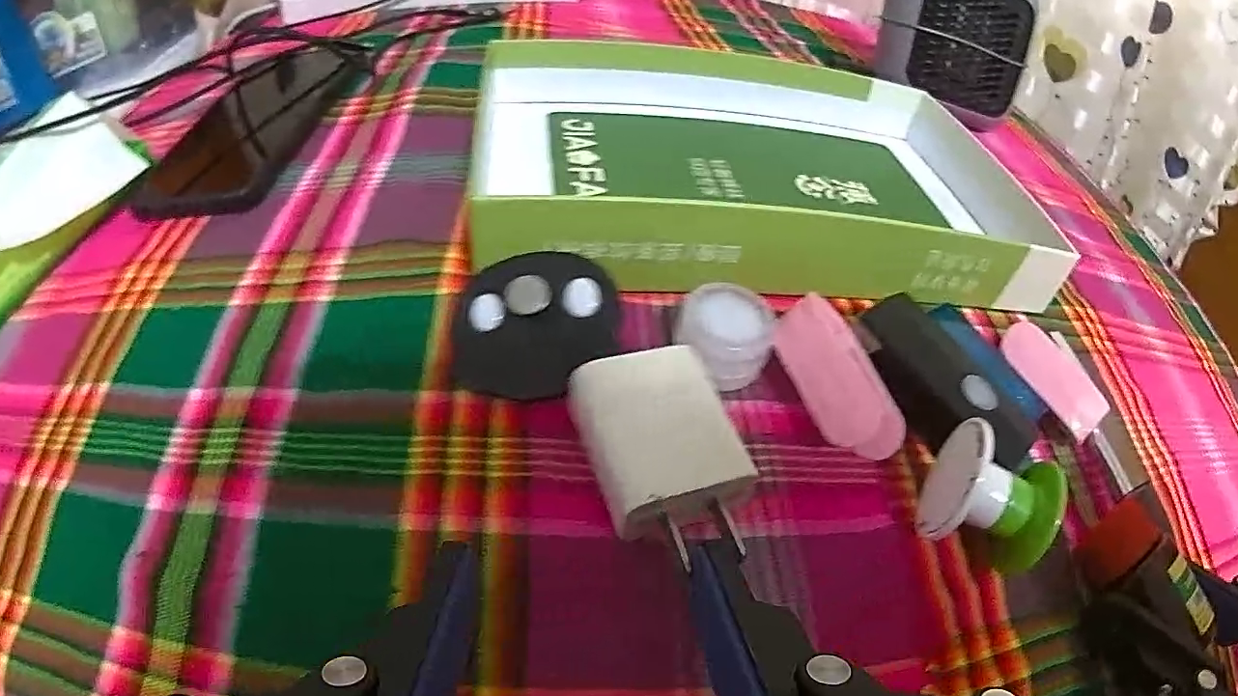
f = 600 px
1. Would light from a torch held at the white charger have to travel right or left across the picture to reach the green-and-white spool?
right
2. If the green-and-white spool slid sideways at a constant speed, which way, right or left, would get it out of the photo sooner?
right
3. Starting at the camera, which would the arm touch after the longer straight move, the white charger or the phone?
the phone
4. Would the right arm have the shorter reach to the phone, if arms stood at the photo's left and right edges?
no
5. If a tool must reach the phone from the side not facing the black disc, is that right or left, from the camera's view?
left
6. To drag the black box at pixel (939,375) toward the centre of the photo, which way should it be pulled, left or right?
left
